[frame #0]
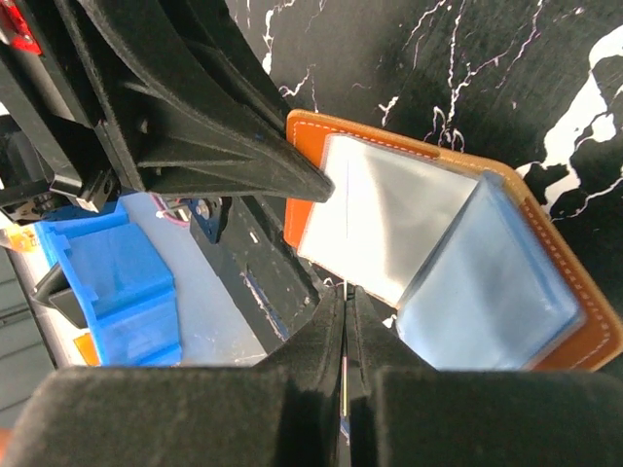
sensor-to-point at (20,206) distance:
329 mm
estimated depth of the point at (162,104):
155 mm
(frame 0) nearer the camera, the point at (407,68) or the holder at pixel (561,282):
The holder at pixel (561,282)
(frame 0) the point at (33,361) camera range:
2051 mm
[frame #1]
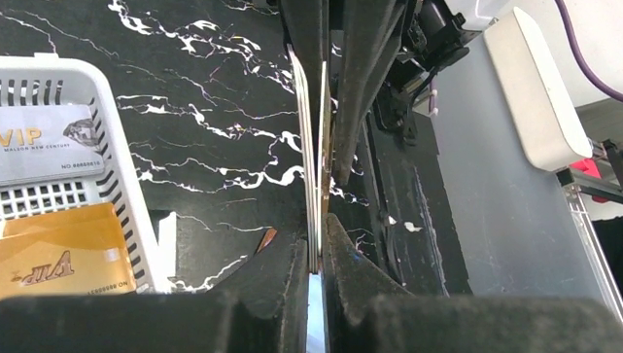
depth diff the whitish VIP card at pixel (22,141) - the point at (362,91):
134 mm
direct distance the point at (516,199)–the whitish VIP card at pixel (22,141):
675 mm
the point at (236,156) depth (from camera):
403 mm
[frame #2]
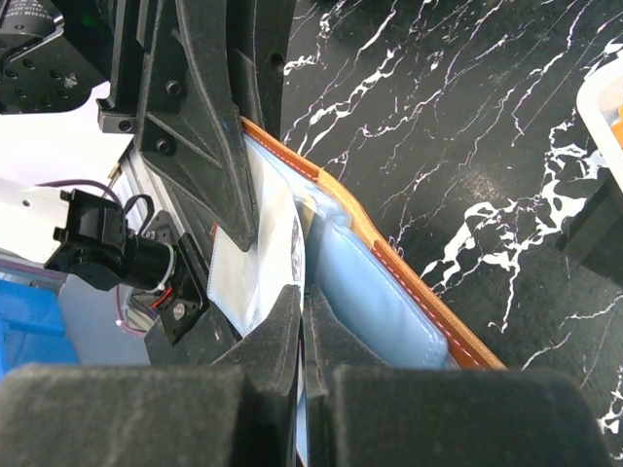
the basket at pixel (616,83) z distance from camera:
237 mm
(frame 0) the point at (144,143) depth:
166 mm
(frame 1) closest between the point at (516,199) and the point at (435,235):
The point at (435,235)
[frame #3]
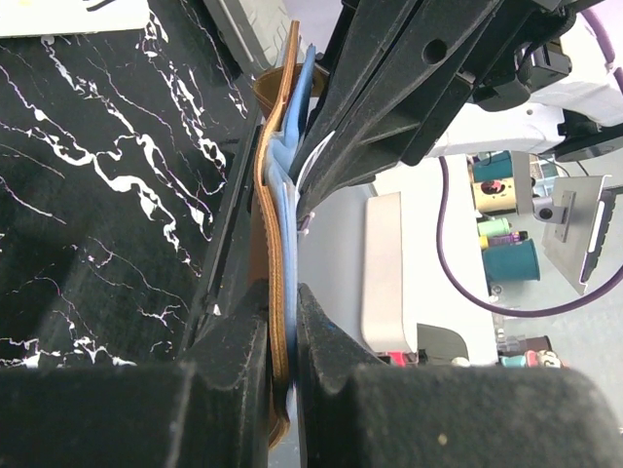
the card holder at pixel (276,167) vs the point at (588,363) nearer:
The card holder at pixel (276,167)
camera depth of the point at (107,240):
282 mm
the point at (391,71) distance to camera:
161 mm
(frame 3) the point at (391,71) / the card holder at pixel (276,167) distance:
67 mm
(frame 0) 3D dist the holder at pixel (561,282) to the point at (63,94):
162 mm
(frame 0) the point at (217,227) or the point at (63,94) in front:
The point at (63,94)
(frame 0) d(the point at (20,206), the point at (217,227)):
145 mm
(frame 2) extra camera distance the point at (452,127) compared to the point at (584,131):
65 mm
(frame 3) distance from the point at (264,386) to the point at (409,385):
62 mm
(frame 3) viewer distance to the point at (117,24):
286 mm
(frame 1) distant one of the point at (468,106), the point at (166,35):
The point at (468,106)
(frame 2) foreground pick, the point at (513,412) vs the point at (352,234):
The point at (513,412)
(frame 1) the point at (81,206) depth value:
296 mm
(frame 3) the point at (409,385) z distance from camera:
33 mm
